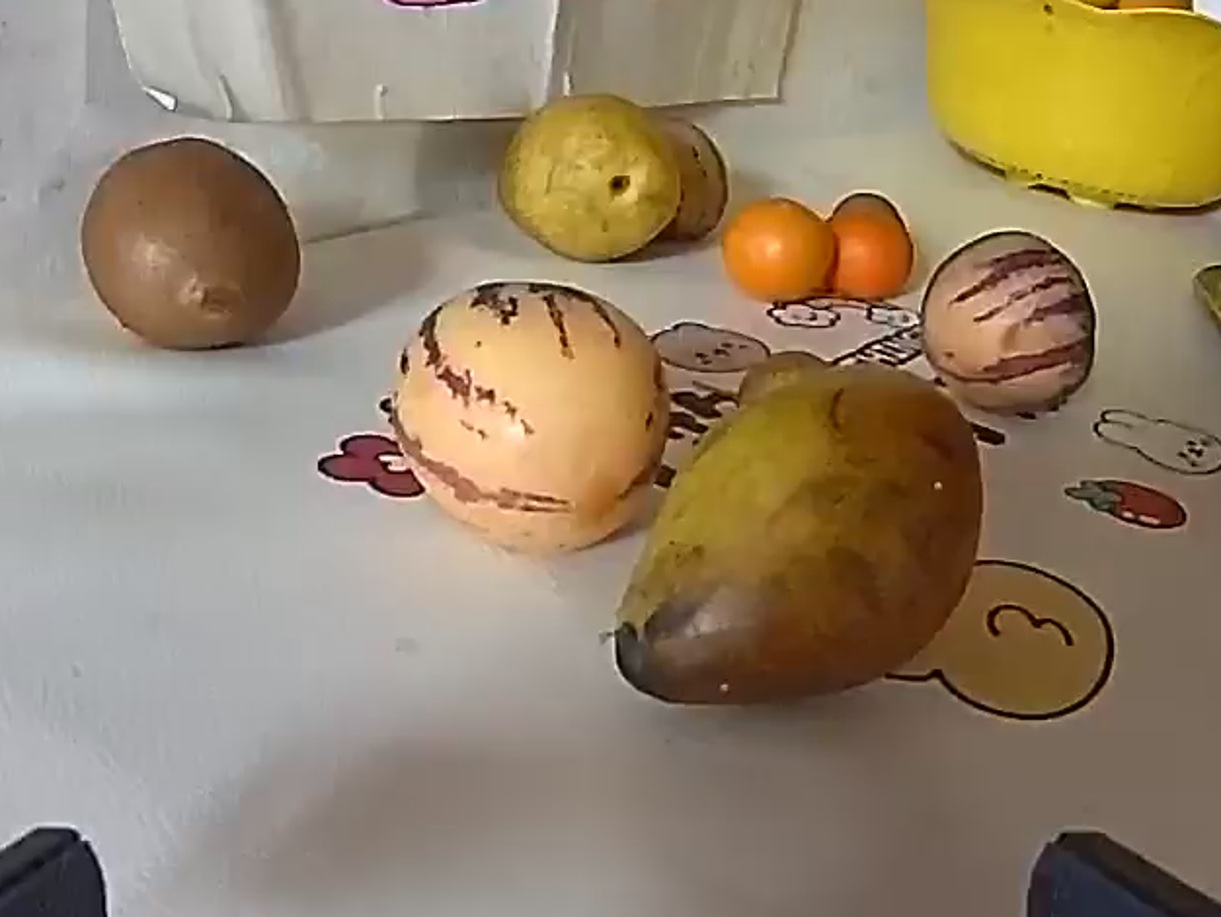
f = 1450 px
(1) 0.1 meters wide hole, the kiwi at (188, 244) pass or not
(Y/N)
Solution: Y
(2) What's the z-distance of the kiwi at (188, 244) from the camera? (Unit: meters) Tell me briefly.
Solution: The kiwi at (188, 244) sits about 0.338 meters away.
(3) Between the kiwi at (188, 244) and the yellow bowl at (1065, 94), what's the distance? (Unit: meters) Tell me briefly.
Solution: I'd say 0.429 meters.
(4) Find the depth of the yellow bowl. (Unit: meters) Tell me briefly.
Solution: Estimated at 0.604 meters.
